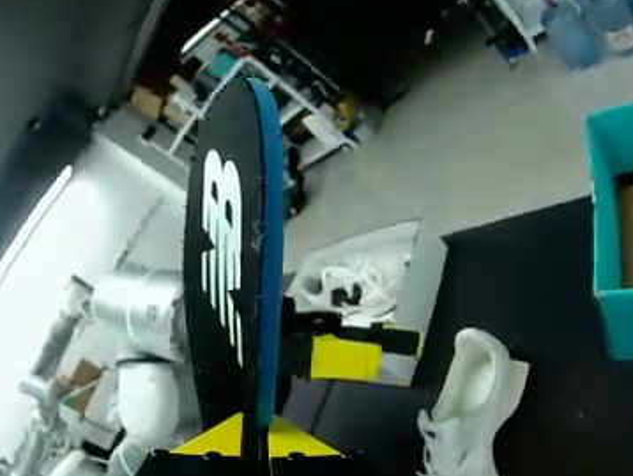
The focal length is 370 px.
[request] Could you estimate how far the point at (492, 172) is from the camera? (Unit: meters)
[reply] 1.95 m
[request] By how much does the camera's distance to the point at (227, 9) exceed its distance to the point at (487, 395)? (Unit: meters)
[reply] 2.61 m
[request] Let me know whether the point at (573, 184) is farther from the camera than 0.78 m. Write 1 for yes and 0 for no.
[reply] 1
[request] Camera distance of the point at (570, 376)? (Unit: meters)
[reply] 0.38 m
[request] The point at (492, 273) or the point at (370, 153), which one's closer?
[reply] the point at (492, 273)
